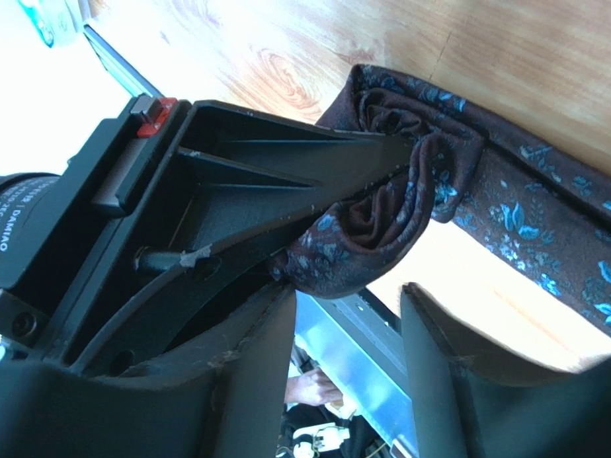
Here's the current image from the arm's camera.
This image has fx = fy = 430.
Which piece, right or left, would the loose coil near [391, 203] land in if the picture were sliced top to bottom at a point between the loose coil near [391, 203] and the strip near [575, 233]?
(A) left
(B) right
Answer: (A)
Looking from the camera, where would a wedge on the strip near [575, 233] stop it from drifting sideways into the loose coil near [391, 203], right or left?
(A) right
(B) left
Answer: (B)
